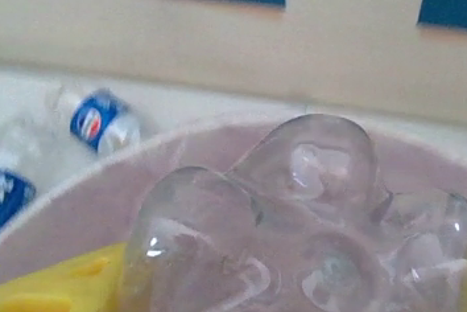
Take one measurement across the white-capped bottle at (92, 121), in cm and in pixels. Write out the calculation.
Real size ≈ 5.6 cm
Edge pixels: (79, 139), (113, 94)
Size in pixels = √((113 − 79)² + (139 − 94)²) = 56 px
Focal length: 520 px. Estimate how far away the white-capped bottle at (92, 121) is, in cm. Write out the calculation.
Distance = focal length × real size / size in pixels = 520 × 5.6 / 56 = 52.0 cm
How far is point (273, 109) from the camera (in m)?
0.595
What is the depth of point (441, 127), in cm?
57.7
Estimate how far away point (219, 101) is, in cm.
59.9
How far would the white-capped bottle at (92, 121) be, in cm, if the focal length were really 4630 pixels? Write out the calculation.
Distance = focal length × real size / size in pixels = 4630 × 5.6 / 56 = 463.0 cm
